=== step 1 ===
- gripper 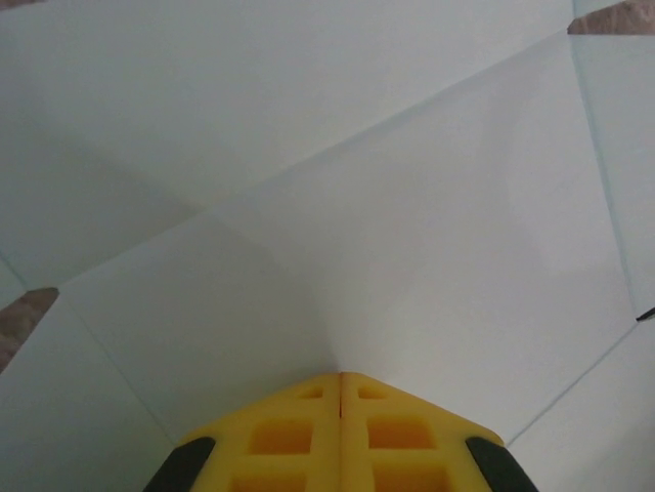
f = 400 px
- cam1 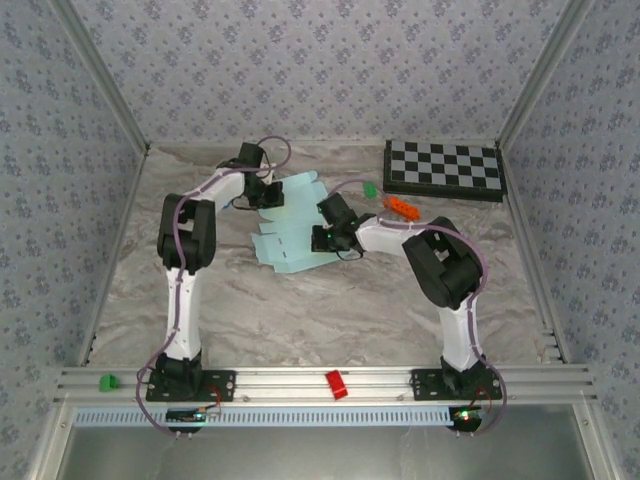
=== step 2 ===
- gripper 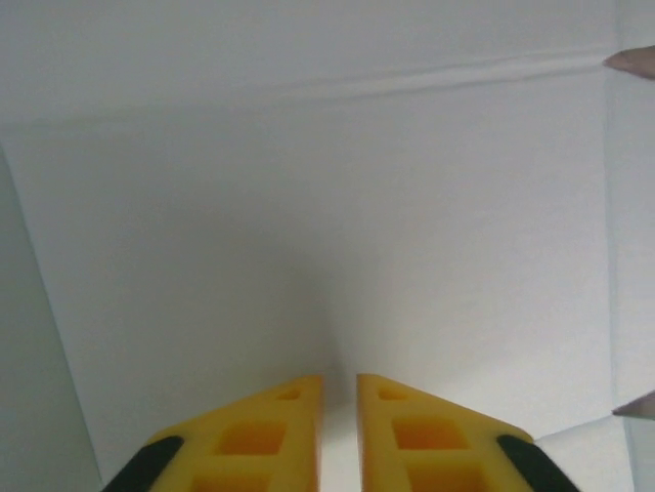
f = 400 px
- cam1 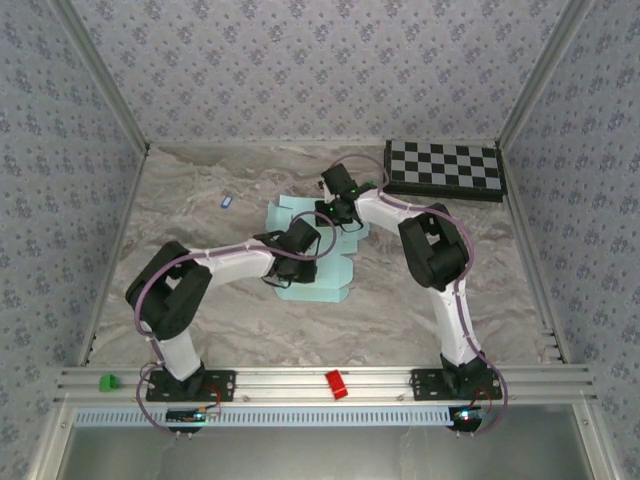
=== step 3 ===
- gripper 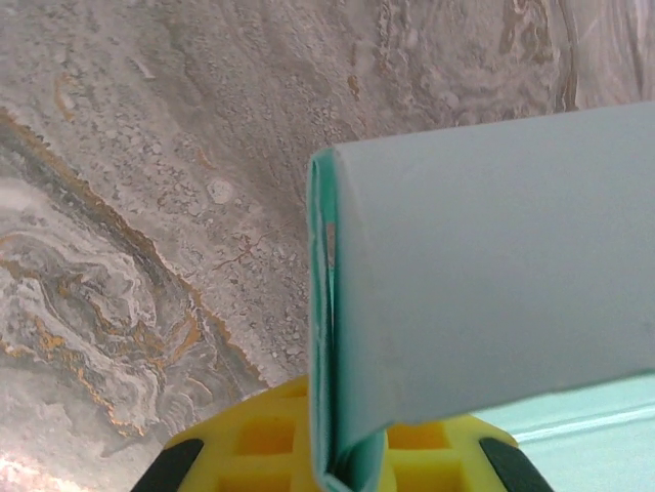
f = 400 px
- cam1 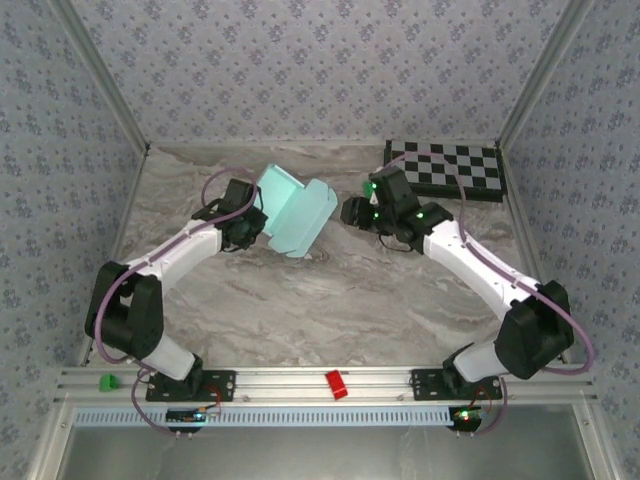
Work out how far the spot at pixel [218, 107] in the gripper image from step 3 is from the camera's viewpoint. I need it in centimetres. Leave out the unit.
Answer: 16.6
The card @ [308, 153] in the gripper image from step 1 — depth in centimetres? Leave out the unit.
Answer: 8.5
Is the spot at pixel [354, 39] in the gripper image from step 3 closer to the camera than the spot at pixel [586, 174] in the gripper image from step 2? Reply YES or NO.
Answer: NO
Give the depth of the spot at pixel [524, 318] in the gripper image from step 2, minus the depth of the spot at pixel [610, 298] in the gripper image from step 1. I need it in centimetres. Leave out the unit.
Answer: -2.2
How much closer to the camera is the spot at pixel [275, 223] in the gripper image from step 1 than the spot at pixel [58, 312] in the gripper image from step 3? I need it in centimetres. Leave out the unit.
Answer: 6.3
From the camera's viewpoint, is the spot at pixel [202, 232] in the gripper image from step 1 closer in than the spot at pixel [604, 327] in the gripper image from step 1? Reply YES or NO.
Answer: YES
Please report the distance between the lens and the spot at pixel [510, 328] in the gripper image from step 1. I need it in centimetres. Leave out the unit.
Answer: 11.6
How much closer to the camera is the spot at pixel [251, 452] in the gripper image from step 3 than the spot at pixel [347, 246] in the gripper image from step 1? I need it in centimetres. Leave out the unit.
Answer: 2.8
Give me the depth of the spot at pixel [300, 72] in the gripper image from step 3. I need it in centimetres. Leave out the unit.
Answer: 18.1
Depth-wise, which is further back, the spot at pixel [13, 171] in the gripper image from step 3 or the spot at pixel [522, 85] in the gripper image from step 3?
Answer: spot at pixel [522, 85] in the gripper image from step 3
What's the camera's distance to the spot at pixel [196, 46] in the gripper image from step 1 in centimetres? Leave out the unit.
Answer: 7.4
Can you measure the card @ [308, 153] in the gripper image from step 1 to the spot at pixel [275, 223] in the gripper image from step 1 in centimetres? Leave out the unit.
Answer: 1.6
